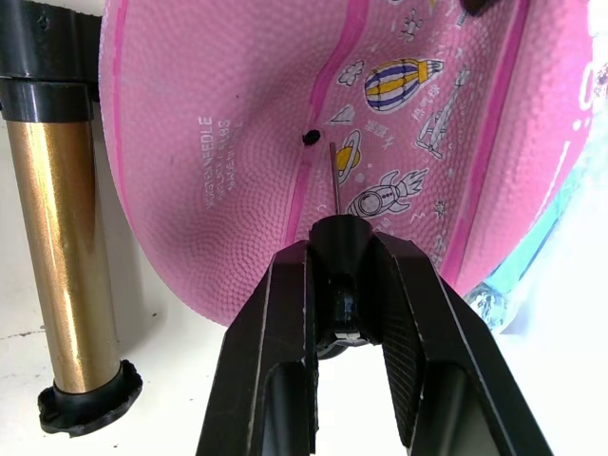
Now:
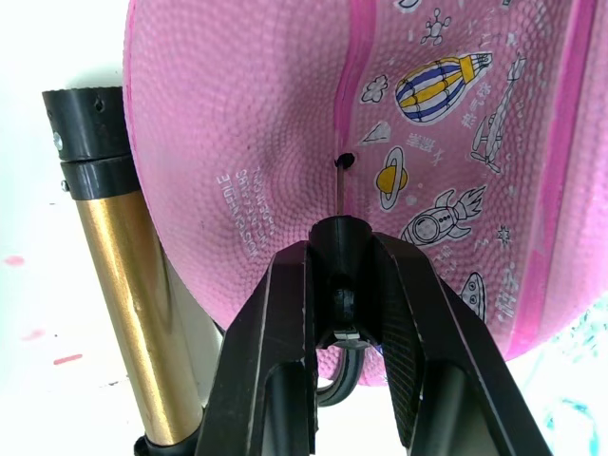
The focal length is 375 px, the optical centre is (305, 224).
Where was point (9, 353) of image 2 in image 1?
out of view
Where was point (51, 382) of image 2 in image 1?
out of view
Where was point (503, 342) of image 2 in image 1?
hidden
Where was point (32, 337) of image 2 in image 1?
out of view
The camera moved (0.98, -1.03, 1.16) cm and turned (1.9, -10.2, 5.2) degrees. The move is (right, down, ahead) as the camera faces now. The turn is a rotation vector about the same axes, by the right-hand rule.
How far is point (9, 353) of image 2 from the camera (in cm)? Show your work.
Match in image 1: out of view, so can't triangulate
Depth by eye ≈ 15.8 cm
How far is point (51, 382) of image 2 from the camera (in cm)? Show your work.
Match in image 1: out of view, so can't triangulate
Depth by eye ≈ 17.0 cm
